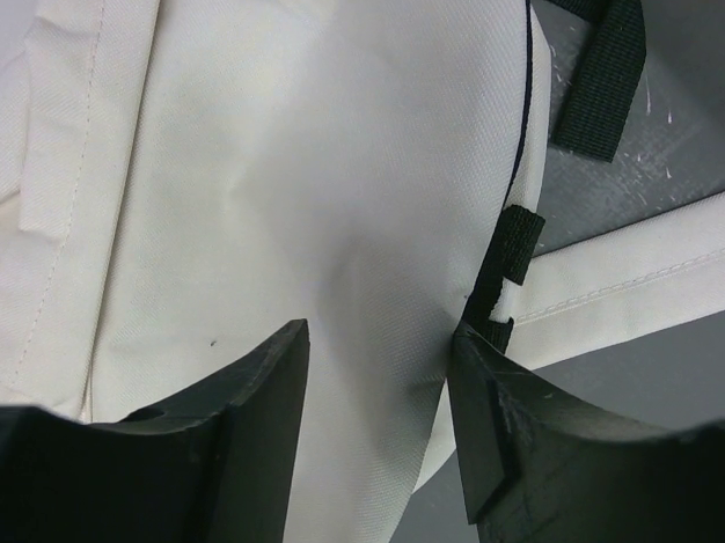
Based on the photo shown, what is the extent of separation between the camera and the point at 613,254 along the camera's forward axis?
0.192 metres

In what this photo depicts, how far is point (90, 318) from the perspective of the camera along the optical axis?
186 millimetres

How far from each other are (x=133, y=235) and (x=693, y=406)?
25.3 cm

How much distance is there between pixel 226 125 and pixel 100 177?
0.052 m

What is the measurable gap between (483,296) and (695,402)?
0.384 ft

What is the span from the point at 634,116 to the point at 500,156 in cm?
9.1

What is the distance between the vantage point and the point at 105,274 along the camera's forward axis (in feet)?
0.603

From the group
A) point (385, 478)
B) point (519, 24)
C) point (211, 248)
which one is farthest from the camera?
point (211, 248)

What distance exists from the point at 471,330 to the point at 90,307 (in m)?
0.152

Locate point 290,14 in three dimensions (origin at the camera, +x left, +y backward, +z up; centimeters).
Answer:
(2.7, -16.8, 9.6)

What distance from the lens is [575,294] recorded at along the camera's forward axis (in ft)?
0.644

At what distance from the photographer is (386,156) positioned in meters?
0.155

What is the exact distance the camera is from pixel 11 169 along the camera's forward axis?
0.584 ft

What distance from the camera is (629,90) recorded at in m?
0.180

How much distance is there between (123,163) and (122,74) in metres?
0.032

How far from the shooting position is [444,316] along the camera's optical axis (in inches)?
5.60

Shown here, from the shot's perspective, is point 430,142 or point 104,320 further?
point 104,320

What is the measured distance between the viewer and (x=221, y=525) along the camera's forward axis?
2.85 inches

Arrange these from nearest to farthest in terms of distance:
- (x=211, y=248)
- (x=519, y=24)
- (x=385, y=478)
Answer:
(x=519, y=24)
(x=385, y=478)
(x=211, y=248)

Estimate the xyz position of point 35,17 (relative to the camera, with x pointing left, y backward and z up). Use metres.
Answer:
(0.117, -0.164, 0.091)

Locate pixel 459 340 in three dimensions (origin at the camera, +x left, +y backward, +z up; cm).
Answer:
(-2.6, -12.2, -1.9)

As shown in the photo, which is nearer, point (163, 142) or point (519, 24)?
point (519, 24)
